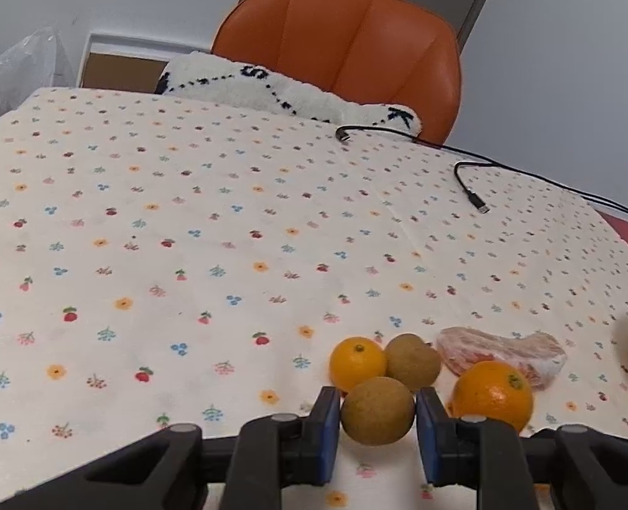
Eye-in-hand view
(1) camera to the surface at [199, 29] distance pls
In meters, please. Round it.
Solution: 1.43 meters
(2) camera to the surface at [351, 343] distance pls
In meters, please. Round it.
Solution: 0.19 meters
(3) camera to the surface at [332, 148] distance pls
In meters, please. Round it.
Solution: 0.43 meters
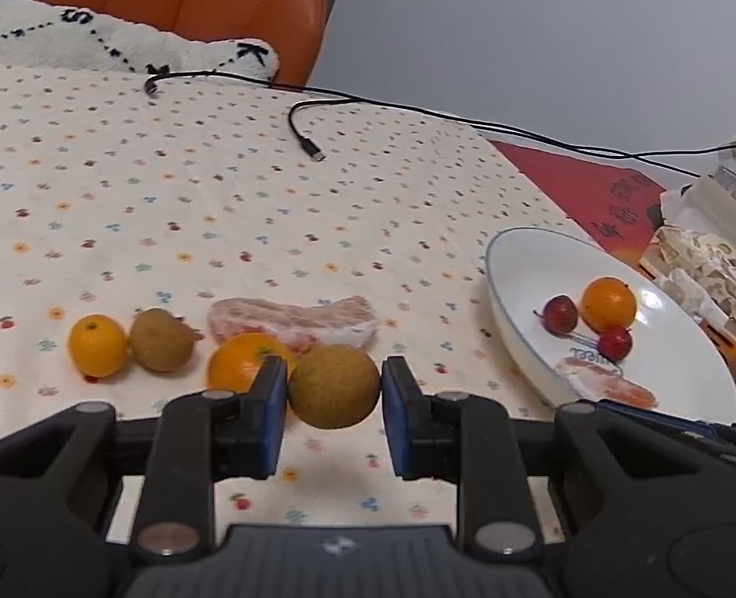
(4) camera to the surface at [256, 284] distance pls
In meters, please. Round it.
Solution: 0.30 meters
(5) camera to the surface at [649, 290] distance pls
In meters, please. Round it.
Solution: 0.41 meters
(6) camera to the surface at [207, 15] distance pls
In meters, please. Round it.
Solution: 0.81 meters
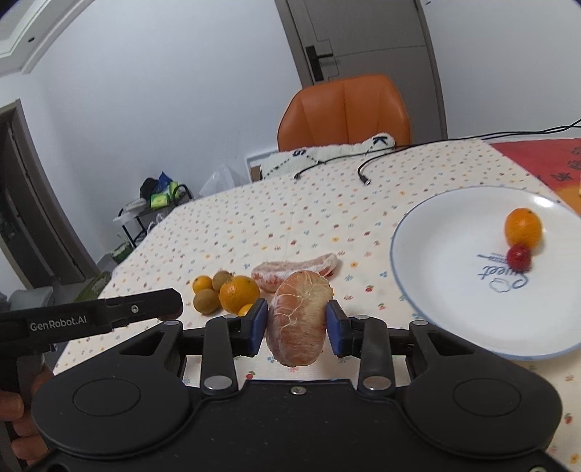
(7) camera to the surface at [276, 42] distance pls
In meters, please. Round it.
Solution: 1.32 meters
(8) camera to the surface at [370, 438] distance pls
In meters, please. Round it.
Solution: 0.04 meters
(9) camera to the surface at [447, 166] distance pls
In meters, please. Round it.
Solution: 0.39 meters
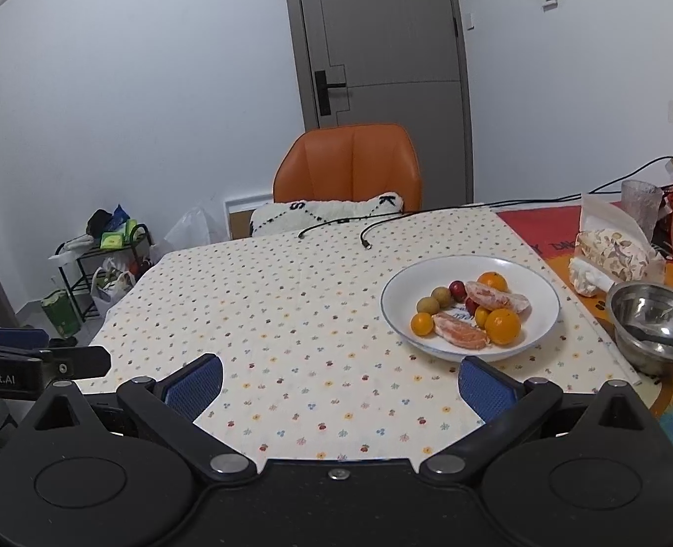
(10) camera to the surface at [513, 136] distance pls
In meters, please. Round it.
Solution: 1.36 meters
(11) camera to the surface at [644, 332] distance pls
In meters, please. Round it.
Solution: 0.31 meters
(12) camera to the surface at [386, 158] distance pls
In meters, please. Round it.
Solution: 1.05 meters
